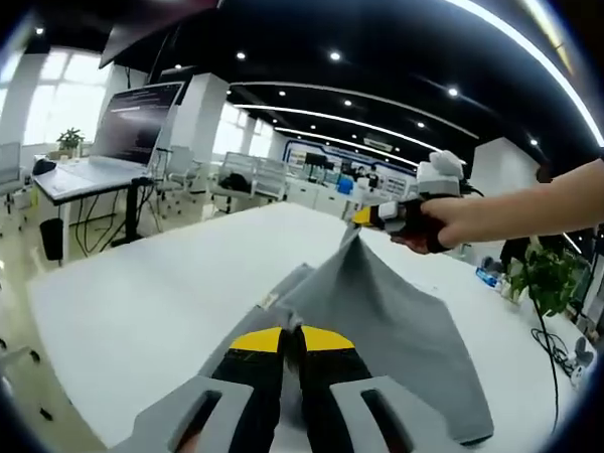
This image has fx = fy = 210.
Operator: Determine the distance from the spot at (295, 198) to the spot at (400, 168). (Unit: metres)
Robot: 4.30 m.
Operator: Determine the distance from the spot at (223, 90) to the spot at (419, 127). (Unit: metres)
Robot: 4.49 m.
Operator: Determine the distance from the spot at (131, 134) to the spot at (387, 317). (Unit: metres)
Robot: 0.72 m.
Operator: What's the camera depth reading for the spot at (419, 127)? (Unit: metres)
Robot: 4.00 m.
